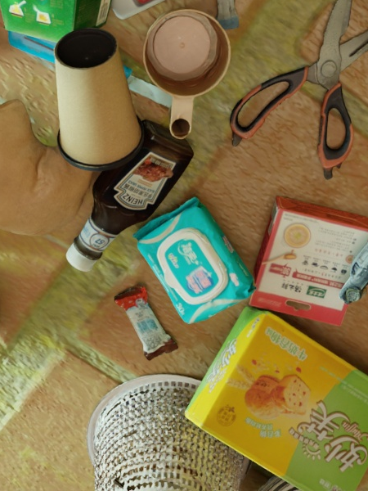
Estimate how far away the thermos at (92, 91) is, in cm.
75.5
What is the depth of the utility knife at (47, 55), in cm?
82.8
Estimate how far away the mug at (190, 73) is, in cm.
76.9
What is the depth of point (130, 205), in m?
0.841
